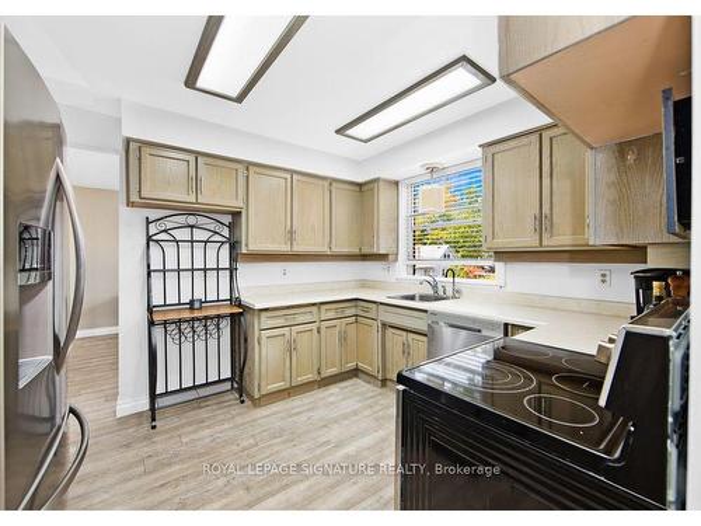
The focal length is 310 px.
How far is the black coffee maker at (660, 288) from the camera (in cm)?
147.8
